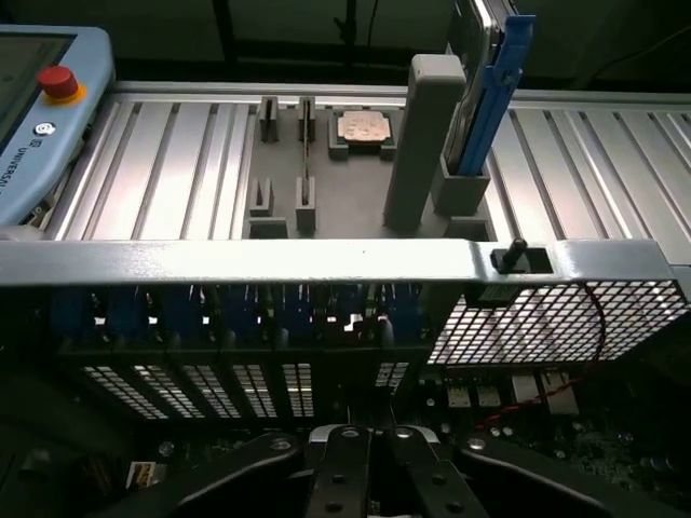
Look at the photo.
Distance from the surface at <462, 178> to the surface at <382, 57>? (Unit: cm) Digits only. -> 118.2
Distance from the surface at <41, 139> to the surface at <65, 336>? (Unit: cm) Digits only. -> 27.3
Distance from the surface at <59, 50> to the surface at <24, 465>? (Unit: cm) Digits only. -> 43.9
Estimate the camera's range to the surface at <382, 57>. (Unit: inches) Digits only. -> 53.6
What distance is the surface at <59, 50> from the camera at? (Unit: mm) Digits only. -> 429
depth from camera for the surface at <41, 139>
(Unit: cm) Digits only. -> 34.8
